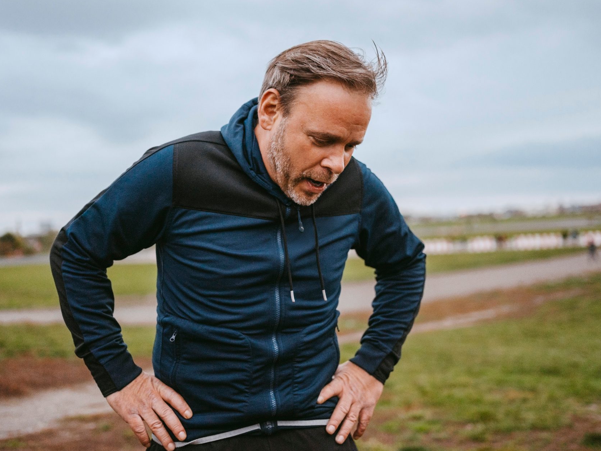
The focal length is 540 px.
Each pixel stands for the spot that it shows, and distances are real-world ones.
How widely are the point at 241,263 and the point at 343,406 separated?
0.83m

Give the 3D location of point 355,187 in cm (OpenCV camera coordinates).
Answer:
(25, -17, 250)

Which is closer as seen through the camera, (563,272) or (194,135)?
(194,135)

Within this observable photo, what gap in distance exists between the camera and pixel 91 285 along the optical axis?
2.13 meters

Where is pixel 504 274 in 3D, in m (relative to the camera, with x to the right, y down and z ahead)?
(11.27, 2.74, 30.28)

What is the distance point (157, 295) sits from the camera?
2.38 metres

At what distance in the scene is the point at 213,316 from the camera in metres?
2.12

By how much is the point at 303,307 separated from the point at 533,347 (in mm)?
12448

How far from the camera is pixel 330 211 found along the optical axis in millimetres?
2396

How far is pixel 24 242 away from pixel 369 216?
2913cm

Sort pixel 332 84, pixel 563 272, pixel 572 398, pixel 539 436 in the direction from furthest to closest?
pixel 563 272 > pixel 572 398 > pixel 539 436 > pixel 332 84

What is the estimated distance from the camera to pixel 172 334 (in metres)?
2.19

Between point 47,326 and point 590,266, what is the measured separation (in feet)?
93.8

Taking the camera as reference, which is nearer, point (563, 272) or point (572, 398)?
point (572, 398)

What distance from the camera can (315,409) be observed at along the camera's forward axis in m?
2.34

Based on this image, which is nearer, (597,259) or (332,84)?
(332,84)

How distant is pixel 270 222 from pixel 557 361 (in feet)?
34.3

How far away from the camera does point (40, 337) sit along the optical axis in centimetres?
1251

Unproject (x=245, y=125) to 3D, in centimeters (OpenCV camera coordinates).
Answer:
(-24, -44, 234)

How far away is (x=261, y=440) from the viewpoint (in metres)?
2.21

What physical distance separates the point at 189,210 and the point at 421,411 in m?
6.23

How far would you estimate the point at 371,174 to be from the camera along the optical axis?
8.55 feet

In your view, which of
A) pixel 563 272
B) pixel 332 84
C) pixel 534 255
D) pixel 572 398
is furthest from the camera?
pixel 534 255
